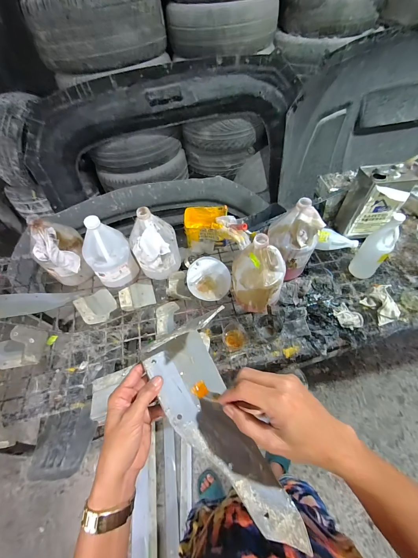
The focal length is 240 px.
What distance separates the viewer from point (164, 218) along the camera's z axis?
1.75m

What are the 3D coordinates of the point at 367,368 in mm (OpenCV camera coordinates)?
(948, 533, 1451)

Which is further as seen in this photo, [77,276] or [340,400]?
[340,400]

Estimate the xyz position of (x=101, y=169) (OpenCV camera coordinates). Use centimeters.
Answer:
(-76.2, -77.6, 172.4)

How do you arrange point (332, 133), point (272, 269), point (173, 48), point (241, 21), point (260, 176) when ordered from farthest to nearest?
point (260, 176) → point (332, 133) → point (173, 48) → point (241, 21) → point (272, 269)

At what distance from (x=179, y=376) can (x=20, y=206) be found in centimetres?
211.7

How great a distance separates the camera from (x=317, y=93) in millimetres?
1322

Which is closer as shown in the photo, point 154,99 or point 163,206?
point 154,99

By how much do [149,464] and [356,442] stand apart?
131.7 cm

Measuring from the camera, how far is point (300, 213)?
0.69m

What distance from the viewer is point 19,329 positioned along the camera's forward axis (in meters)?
0.74

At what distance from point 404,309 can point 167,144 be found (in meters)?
1.58

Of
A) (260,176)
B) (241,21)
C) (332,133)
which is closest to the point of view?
(241,21)

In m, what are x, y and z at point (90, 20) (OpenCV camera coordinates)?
(-0.529, -1.156, 1.085)

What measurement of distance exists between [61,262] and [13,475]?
1.32 metres

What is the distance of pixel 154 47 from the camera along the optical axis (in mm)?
1324

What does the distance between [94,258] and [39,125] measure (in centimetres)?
104.5

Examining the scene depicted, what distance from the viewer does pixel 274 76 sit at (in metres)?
1.34

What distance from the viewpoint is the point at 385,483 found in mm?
249

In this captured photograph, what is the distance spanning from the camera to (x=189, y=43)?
133.1 cm

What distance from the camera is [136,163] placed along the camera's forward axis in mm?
1657

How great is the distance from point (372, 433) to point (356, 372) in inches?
12.04

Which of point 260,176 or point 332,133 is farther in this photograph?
point 260,176
